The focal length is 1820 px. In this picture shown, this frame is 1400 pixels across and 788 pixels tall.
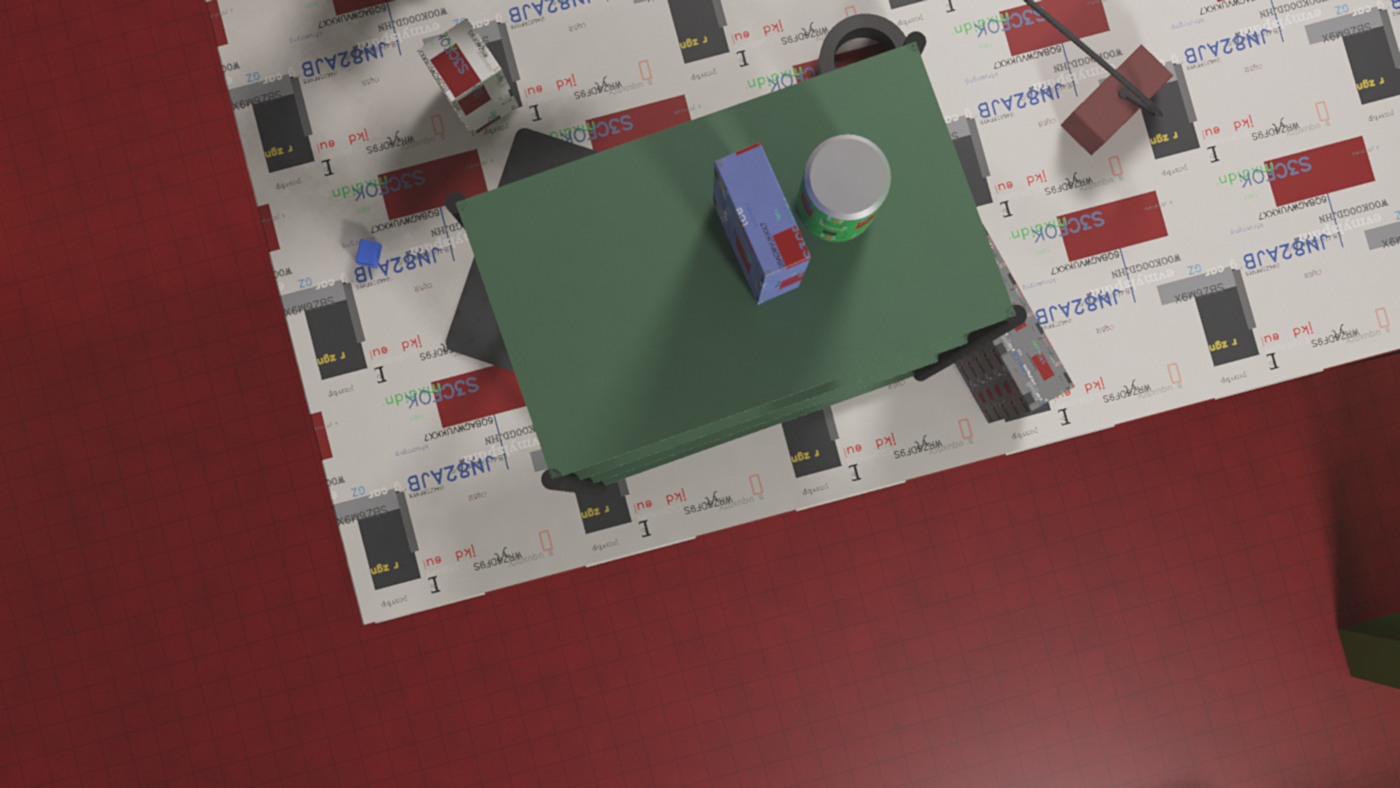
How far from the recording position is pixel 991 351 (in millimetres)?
1913

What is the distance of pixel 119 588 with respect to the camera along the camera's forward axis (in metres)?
2.93

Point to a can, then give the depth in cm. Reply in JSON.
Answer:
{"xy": [843, 187], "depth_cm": 138.4}

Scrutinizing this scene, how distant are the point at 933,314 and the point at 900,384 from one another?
667mm

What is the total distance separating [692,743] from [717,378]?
152.8 cm

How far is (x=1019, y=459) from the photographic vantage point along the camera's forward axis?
294.2 cm

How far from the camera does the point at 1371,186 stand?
2.18 m

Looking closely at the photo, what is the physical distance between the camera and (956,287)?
4.927 ft

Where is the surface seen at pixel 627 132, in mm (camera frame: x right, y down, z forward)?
(-87, -314, 2183)

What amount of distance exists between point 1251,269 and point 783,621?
105.3 centimetres

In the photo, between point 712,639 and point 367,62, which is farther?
point 712,639

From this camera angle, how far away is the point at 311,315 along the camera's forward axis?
7.119ft

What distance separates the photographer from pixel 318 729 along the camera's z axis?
9.569 feet

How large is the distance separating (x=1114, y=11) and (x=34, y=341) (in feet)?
5.90

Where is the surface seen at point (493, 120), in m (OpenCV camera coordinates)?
(-0.247, -0.327, 2.173)

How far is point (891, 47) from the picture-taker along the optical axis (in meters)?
2.16

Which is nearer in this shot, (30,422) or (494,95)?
(494,95)

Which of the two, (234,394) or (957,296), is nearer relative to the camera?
(957,296)

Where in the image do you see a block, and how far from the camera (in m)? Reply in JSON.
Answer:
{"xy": [368, 253], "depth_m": 2.147}
